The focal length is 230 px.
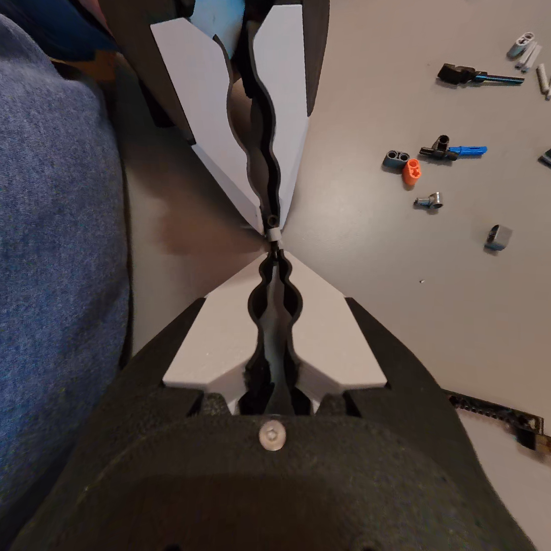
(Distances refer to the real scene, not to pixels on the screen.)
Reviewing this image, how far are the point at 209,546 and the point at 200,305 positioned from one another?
65 mm

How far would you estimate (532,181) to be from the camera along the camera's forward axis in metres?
0.154

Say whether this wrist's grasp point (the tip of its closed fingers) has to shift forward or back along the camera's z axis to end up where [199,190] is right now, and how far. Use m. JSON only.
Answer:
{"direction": "forward", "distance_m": 0.022}

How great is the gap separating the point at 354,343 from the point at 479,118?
206mm

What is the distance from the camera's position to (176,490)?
0.042m

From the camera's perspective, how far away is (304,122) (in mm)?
122

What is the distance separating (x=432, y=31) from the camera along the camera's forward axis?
191mm

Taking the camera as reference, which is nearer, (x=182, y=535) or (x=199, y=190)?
(x=182, y=535)

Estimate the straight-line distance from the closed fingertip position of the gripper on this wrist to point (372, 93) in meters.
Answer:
0.152

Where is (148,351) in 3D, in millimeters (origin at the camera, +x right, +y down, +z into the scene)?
(-39, 24, 72)

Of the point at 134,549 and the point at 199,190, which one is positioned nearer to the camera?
the point at 134,549

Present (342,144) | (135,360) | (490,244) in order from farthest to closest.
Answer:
1. (342,144)
2. (490,244)
3. (135,360)

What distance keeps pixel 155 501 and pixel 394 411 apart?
0.054 m

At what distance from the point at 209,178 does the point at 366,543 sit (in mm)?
193

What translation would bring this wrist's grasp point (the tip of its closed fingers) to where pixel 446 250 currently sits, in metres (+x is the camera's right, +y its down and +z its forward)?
(0.109, -0.001, -0.004)

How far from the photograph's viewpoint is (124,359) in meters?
0.149

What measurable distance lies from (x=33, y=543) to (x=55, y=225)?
0.381 ft

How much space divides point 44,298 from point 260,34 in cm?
14.7

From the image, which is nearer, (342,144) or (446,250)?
(446,250)

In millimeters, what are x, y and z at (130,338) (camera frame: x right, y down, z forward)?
(-95, 41, 152)

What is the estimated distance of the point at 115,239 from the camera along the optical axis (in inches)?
5.61

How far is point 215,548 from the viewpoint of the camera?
36 mm

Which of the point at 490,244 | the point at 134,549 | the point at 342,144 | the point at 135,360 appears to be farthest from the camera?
the point at 342,144

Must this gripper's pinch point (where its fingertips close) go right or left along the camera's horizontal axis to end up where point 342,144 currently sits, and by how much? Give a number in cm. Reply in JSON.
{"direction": "right", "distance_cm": 5.0}

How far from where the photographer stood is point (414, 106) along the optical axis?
17.6cm

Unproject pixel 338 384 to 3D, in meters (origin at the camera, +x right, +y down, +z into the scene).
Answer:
(0.017, 0.030, 0.063)

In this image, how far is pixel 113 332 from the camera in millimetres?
131
